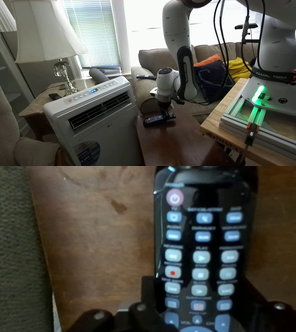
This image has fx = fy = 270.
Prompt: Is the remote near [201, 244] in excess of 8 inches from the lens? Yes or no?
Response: No

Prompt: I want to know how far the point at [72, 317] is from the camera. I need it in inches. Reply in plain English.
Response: 8.6 inches, roughly.

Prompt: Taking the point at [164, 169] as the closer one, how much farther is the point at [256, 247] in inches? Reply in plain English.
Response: That's about 2.4 inches.

